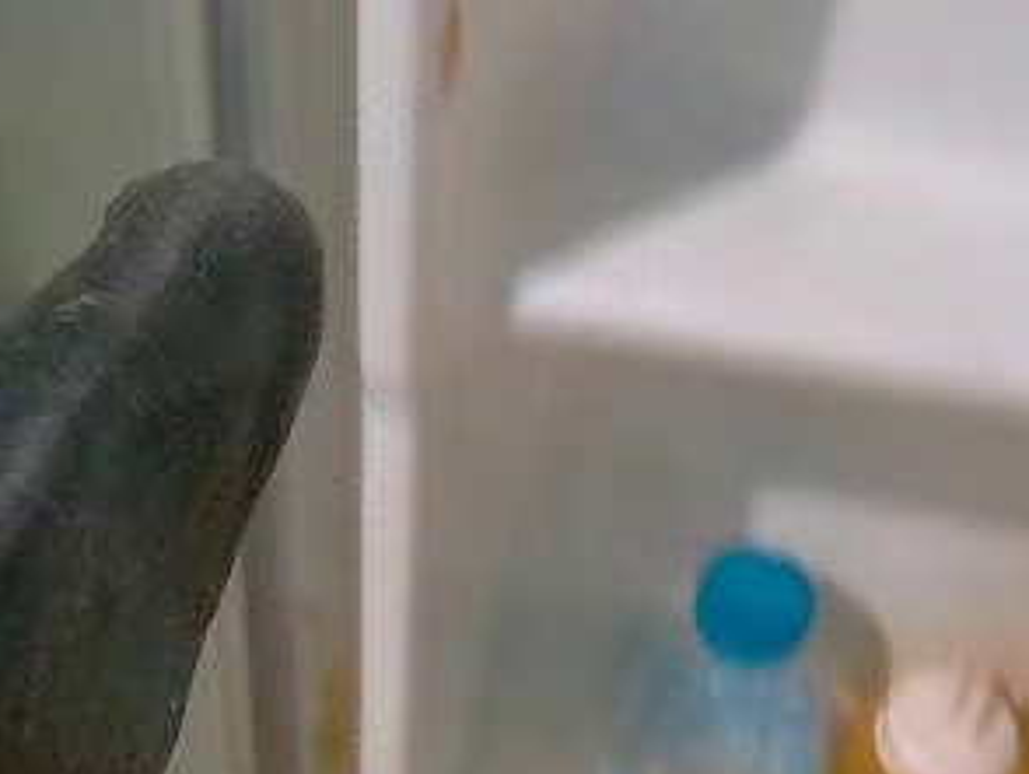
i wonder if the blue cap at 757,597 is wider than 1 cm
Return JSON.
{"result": true}
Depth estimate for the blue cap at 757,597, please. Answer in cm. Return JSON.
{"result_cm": 34.2}
